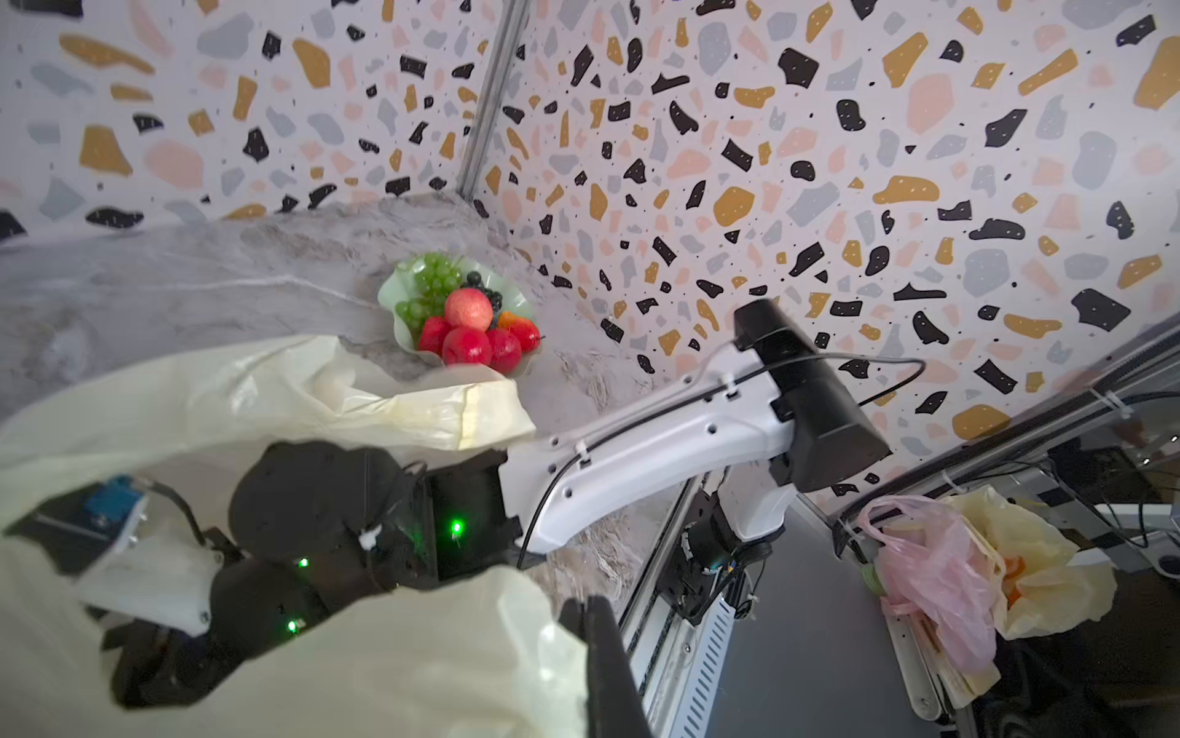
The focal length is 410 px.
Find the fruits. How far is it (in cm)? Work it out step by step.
Position in the image: (468, 309)
Endpoints: (445, 304), (493, 312)
Size in pixels = sqrt((493 - 445)^2 + (312 - 304)^2) = 49 px
Actual size: about 6.0 cm
Depth = focal length * actual size / size in pixels = 410 * 6.0 / 49 = 50.2 cm
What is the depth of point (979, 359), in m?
0.620
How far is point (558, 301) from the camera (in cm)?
81.6
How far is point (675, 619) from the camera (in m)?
0.530
